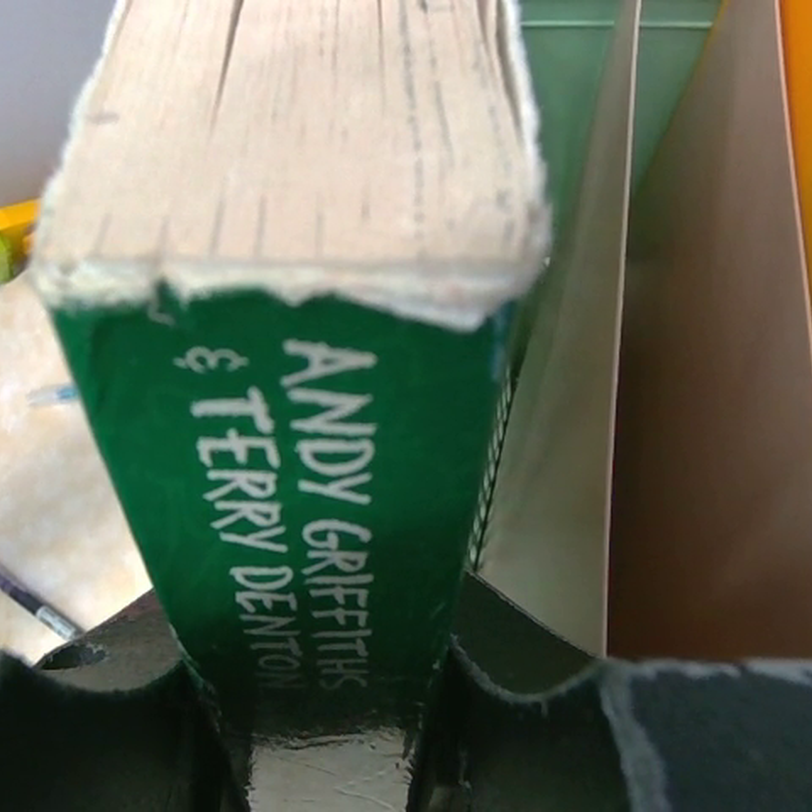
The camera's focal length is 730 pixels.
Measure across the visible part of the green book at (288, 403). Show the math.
Real size ≈ 3.1 cm
Opposite edges: (83, 403), (504, 403)
Apparent size = 504 − 83 = 421 px
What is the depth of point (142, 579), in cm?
46.9
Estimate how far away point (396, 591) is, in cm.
6.9
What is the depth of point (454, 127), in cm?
5.1
